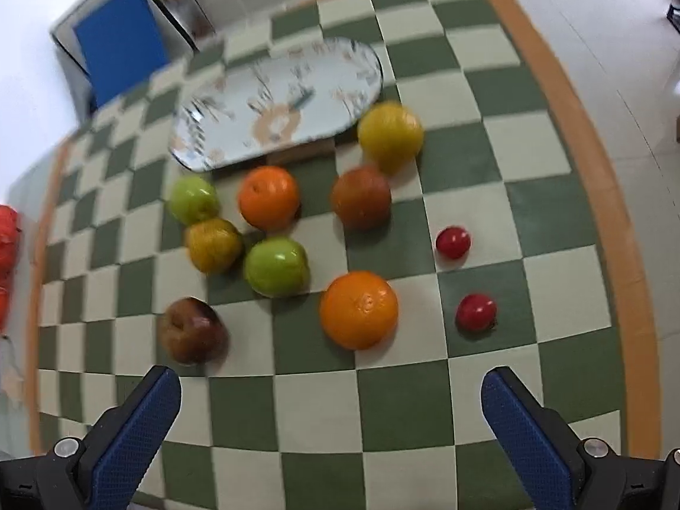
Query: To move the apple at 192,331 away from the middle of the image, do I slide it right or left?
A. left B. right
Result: A.
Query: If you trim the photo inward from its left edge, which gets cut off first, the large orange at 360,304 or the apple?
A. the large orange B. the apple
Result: B.
